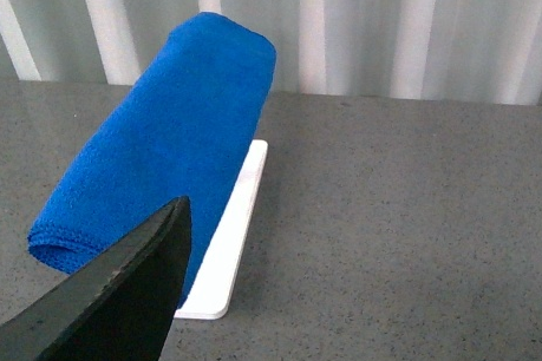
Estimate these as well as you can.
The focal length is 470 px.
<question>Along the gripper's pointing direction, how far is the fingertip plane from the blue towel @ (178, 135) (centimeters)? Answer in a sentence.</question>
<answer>Ignoring sideways offset, the blue towel @ (178, 135) is ahead of the fingertips along the approach axis by 22cm.</answer>
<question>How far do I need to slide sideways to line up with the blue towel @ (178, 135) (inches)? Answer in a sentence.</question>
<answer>With respect to the gripper tips, the lateral displacement of the blue towel @ (178, 135) is 5in to the left.</answer>
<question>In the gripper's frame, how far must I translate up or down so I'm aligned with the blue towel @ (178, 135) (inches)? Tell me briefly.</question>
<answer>You'd move 5in down.</answer>
